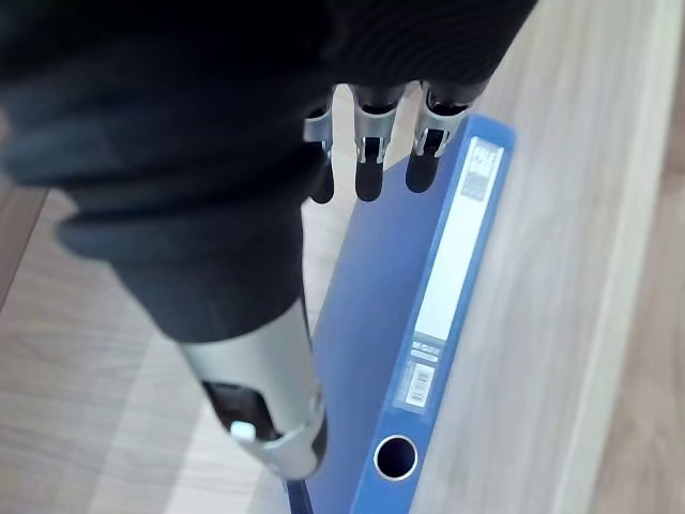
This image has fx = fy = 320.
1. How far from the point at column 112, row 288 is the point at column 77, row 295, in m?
I'd say 0.041 m.
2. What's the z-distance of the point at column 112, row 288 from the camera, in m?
Close to 0.422 m.
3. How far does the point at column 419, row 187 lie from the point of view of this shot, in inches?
6.1 in or so.
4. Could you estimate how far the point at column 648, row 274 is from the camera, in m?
Maybe 0.446 m.
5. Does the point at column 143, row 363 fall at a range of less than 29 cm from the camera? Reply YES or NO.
NO
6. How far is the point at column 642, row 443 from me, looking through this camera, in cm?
About 39.3 cm.
